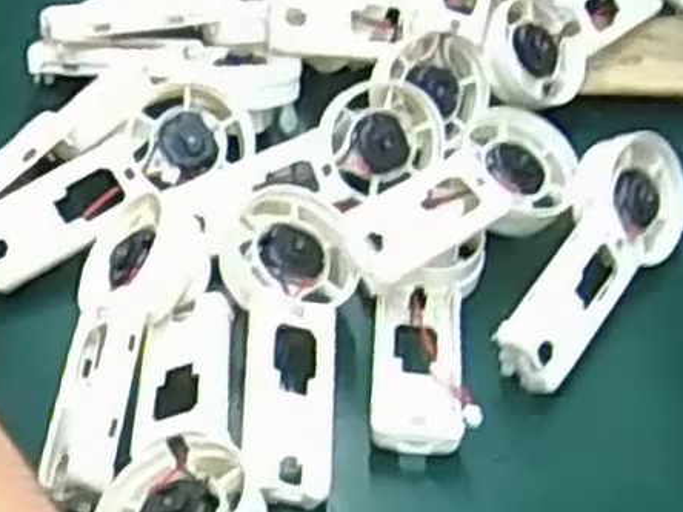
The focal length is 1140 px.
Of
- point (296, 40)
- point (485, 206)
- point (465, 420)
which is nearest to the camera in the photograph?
point (465, 420)

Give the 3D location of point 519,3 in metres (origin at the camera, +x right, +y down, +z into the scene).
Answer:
(0.060, -0.086, 0.390)

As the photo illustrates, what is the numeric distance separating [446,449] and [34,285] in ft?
0.419

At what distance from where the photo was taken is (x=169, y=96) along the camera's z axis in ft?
1.171

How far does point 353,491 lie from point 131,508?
0.060 meters

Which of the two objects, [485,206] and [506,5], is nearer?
[485,206]

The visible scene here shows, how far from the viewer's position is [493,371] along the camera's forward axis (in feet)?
1.071

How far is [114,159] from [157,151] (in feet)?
0.050

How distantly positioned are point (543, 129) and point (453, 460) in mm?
118

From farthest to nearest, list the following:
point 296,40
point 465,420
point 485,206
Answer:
point 296,40
point 485,206
point 465,420

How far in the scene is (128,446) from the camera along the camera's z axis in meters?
0.279

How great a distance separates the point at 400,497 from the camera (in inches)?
11.85

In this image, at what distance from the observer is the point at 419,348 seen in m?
0.326

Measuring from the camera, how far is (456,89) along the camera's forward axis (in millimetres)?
384

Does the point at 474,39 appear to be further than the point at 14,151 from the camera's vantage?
Yes

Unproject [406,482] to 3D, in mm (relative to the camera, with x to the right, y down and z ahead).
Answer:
(17, 60, 303)

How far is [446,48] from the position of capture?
15.14 inches

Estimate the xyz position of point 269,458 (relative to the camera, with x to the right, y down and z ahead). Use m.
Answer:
(-0.018, 0.050, 0.279)

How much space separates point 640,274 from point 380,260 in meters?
0.092

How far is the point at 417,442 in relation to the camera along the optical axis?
0.298 meters

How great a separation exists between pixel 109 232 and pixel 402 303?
0.289 feet

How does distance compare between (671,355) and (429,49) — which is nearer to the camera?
(671,355)

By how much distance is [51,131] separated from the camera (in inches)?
13.52
